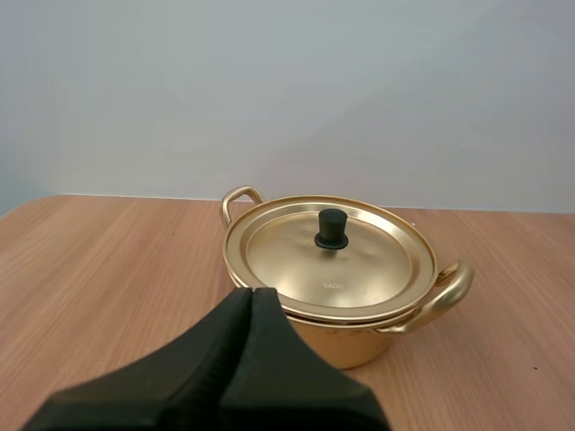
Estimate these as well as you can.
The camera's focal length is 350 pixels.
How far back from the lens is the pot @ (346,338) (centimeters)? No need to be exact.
23 centimeters
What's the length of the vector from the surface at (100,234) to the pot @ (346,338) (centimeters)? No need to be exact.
33 centimeters
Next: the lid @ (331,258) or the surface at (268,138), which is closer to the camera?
The lid @ (331,258)
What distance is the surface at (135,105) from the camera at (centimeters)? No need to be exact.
44 centimeters
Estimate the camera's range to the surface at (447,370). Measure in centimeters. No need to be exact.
27 centimeters
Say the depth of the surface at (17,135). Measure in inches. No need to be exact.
18 inches
